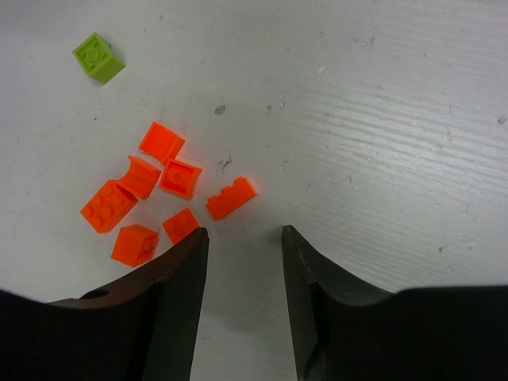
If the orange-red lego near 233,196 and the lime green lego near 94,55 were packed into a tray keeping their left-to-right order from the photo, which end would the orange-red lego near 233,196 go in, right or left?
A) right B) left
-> A
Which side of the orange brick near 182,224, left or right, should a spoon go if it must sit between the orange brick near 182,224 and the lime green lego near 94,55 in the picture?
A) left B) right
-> A
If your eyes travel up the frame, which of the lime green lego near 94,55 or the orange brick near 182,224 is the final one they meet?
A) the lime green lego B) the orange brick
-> A
